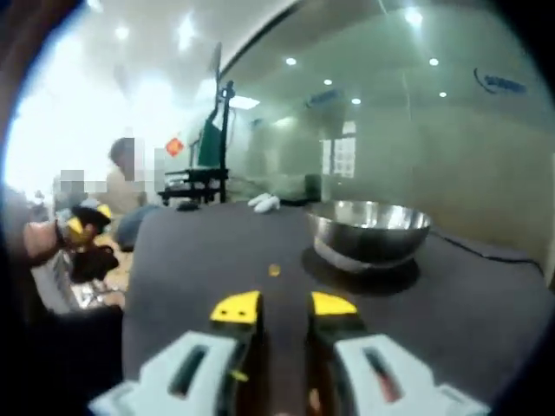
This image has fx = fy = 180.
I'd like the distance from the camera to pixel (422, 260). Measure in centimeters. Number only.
26.5
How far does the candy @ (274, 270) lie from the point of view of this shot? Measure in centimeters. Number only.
25.1
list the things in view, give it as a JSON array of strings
["metal bowl", "small yellowish item", "dark grey table", "gripper fingers with yellow tips", "white object at back of table", "black cable", "dark stand", "red diamond-shaped decoration", "person", "glass wall", "ceiling lights"]
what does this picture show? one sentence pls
A wide-angle view from a gripper with yellow fingertips, facing a metal bowl and a small yellowish item on a dark grey table in an indoor room.
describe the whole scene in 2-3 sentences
A gripper with yellow-tipped fingers is over a dark grey table that has a shiny metal bowl on the right and a small yellowish piece in front of the fingers. Behind the table are a glass wall, a dark stand and ceiling lights. On the left, a person and another yellow and black device show up against a bright background.
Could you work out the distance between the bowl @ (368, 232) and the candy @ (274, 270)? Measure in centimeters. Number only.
14.3
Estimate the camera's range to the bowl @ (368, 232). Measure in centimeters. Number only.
17.0
